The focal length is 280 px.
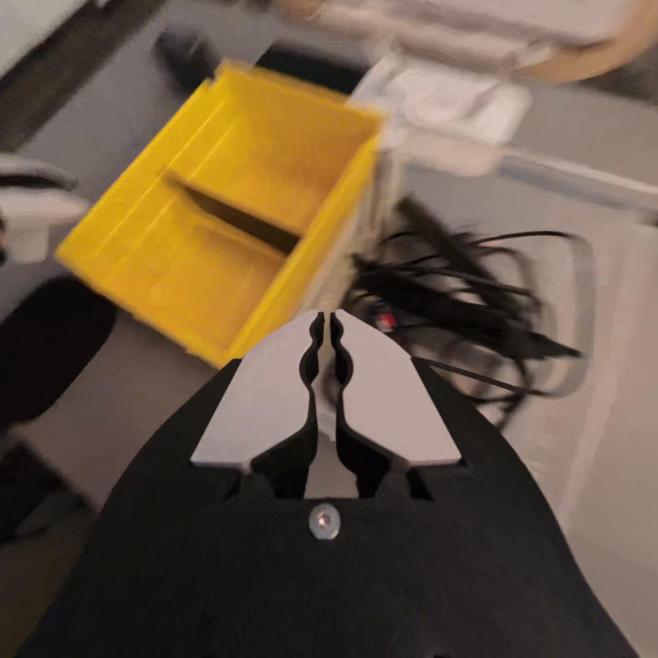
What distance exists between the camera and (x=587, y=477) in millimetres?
253

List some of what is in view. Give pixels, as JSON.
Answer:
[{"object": "cable", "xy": [473, 314]}]

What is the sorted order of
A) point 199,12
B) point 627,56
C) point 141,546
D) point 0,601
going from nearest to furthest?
1. point 141,546
2. point 627,56
3. point 0,601
4. point 199,12

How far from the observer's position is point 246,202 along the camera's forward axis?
38.3cm

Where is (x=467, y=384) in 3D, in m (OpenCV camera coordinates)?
(0.144, 0.057, 0.286)

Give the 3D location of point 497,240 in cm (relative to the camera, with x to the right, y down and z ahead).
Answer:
(20.0, -10.5, 32.7)

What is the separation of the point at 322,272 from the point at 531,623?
0.214 metres

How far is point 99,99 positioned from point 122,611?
0.719 metres

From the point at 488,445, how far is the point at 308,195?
37.8 centimetres

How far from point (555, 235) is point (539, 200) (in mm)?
50

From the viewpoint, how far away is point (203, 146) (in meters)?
0.331

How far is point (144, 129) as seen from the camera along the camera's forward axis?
1.465 feet

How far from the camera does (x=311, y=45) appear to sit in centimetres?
46.2

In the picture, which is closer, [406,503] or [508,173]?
[406,503]

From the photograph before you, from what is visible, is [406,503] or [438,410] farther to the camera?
[438,410]

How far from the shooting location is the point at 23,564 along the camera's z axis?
299 mm

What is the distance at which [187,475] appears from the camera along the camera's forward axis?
6.2cm

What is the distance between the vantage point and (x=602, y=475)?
25.2cm
